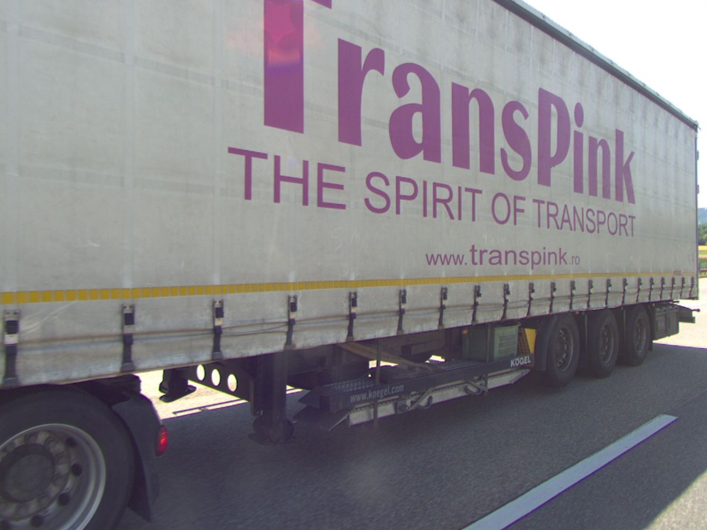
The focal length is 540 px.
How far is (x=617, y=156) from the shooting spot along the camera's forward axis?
7.50 m

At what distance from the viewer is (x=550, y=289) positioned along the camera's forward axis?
6121mm

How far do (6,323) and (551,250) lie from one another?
5.35 m

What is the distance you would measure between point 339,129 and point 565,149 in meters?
3.65

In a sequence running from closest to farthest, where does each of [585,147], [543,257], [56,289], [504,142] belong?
[56,289], [504,142], [543,257], [585,147]

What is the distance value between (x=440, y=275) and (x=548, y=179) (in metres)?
2.23

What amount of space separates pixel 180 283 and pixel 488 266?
3174mm

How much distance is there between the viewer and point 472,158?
5.00 metres

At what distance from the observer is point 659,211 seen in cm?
884

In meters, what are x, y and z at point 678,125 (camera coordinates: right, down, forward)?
(5.35, -2.22, 9.56)

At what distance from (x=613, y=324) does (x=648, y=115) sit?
303 centimetres

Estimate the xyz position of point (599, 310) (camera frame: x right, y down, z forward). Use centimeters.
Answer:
(320, 57, 750)

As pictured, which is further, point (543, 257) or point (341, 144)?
point (543, 257)

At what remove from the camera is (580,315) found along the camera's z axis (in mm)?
6771

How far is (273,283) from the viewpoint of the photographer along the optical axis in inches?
128

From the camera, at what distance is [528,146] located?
18.8 feet

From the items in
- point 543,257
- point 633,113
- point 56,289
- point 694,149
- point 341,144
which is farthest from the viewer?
point 694,149

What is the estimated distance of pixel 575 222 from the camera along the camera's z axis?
664cm

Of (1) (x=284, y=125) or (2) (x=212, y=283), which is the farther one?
(1) (x=284, y=125)

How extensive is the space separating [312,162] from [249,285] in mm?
944

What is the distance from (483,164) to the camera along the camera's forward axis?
5.11m

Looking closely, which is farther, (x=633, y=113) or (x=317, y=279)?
(x=633, y=113)

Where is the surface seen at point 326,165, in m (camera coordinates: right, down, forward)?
(-0.19, -0.65, 3.66)
